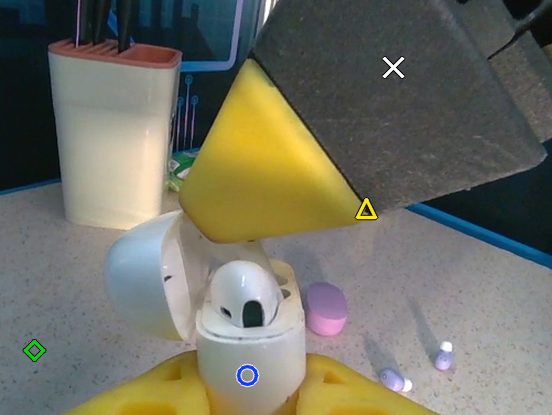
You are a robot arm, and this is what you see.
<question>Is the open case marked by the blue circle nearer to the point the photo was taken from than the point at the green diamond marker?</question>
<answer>yes</answer>
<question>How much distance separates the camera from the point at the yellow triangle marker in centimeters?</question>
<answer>7.7</answer>
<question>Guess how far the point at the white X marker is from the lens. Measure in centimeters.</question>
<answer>6.9</answer>
